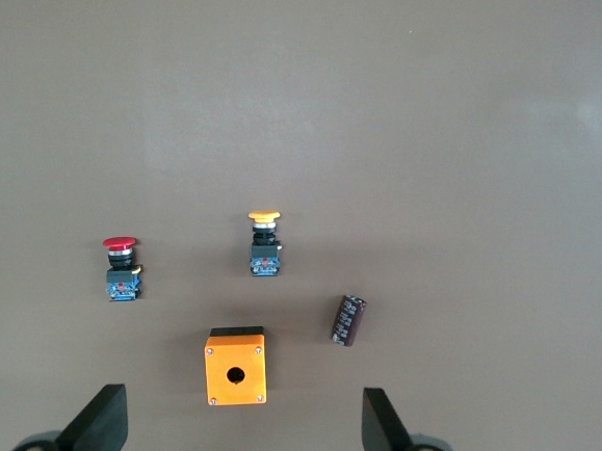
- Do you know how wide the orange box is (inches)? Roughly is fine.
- about 3 inches
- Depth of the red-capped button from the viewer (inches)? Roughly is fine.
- about 19 inches
